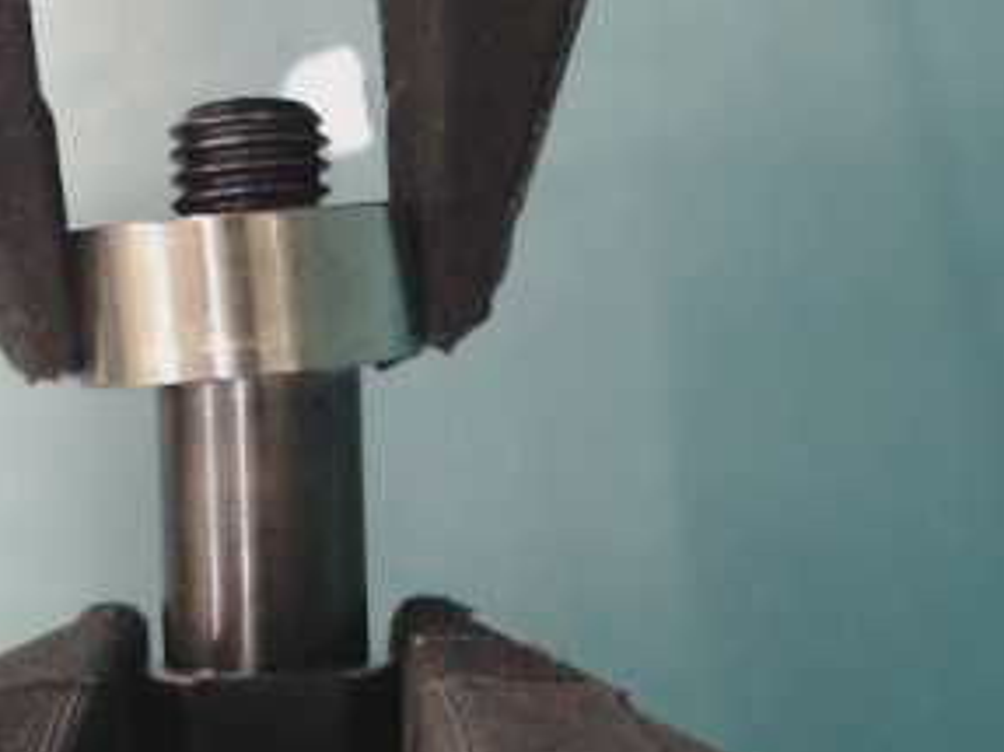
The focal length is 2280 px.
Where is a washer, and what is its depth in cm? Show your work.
Pixel: (243, 299)
Opposite edges: (82, 310), (400, 282)
Size in pixels = √((400 − 82)² + (310 − 282)²) = 319 px
Real size ≈ 2.2 cm
Distance = focal length × real size / size in pixels = 2280 × 2.2 / 319 = 15.7 cm
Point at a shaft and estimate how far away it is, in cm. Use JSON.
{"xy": [264, 505], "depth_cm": 15.8}
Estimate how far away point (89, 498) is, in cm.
26.3
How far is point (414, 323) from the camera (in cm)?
16.0
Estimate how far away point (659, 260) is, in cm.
27.1
